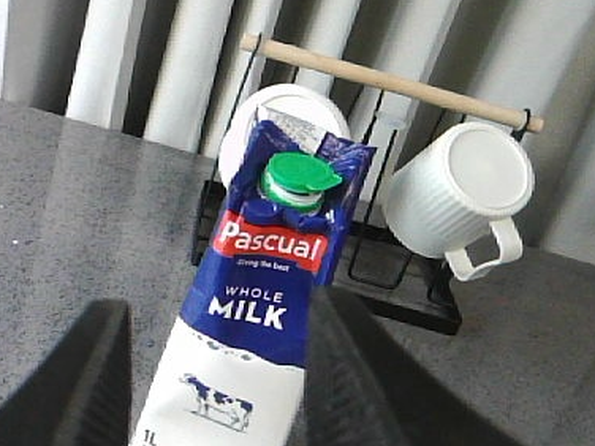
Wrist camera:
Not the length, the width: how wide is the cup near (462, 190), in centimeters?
Around 11.8 centimeters, I'd say.
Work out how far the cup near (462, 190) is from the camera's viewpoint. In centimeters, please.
Around 55.9 centimeters.
